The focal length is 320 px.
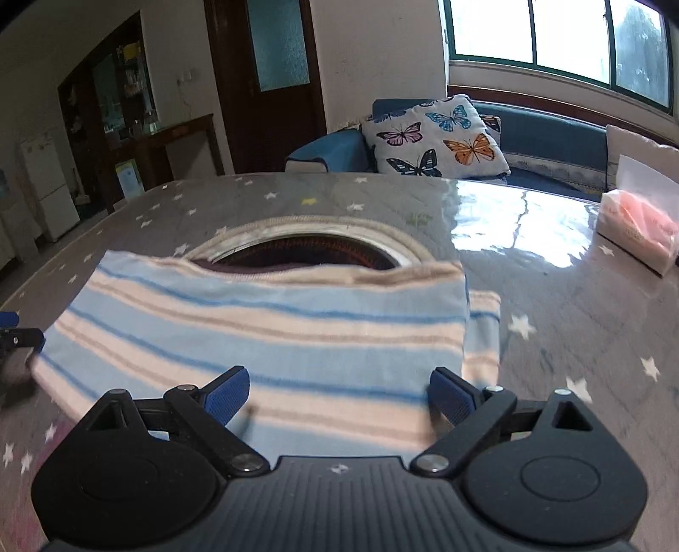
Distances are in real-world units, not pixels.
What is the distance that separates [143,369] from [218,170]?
2575 millimetres

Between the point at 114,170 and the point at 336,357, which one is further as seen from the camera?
the point at 114,170

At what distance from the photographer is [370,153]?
1.454 m

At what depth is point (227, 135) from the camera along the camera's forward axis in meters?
2.135

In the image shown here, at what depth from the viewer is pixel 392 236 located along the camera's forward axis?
335mm

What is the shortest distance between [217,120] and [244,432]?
2574 millimetres

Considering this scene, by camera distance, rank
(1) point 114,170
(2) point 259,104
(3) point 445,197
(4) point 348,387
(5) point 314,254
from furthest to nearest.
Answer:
(1) point 114,170
(2) point 259,104
(3) point 445,197
(5) point 314,254
(4) point 348,387

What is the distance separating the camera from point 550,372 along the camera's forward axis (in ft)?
0.565

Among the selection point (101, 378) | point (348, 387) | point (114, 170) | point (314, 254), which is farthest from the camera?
point (114, 170)

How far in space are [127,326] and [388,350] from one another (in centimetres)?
24.1

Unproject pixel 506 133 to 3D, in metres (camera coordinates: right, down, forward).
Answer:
(0.889, -0.845, 1.340)

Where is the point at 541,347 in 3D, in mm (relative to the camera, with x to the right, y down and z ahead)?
(144, 38, 189)

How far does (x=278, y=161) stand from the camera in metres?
2.307

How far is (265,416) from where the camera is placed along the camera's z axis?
0.174 metres

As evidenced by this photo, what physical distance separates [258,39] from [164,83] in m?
0.922

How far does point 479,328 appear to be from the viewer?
0.672 feet

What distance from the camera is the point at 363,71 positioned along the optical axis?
157.3cm

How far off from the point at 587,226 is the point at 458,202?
0.625ft

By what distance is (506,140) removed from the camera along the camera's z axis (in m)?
1.358

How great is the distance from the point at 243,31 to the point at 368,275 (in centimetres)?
264.8

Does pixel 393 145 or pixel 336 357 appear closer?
pixel 336 357

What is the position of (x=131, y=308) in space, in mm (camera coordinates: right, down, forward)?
(-210, 14, 272)

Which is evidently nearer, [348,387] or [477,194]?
[348,387]
